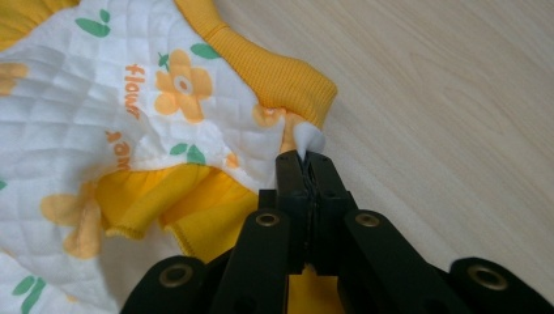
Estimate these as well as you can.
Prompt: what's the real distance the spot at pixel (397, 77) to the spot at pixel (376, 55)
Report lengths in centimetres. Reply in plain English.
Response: Straight-line distance, the spot at pixel (397, 77) to the spot at pixel (376, 55): 1.6 centimeters.

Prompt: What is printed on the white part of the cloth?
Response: It has orange-yellow flowers, green leaves and orange lettering.

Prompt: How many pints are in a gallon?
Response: Eight pints

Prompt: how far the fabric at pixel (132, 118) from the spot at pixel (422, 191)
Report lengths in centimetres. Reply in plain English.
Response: A straight line from the fabric at pixel (132, 118) to the spot at pixel (422, 191) would be 13.1 centimeters long.

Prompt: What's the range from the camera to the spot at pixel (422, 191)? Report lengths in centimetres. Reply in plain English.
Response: In this image, the depth of the spot at pixel (422, 191) is roughly 13.8 centimeters.

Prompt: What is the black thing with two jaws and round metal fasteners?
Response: A gripper

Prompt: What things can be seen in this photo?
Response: A piece of clothing and a black gripper are in view over a pale wood-grain surface.

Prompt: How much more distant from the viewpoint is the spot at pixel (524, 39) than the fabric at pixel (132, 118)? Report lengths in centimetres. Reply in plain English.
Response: How much farther the spot at pixel (524, 39) is than the fabric at pixel (132, 118) from the camera: 6.3 centimeters.

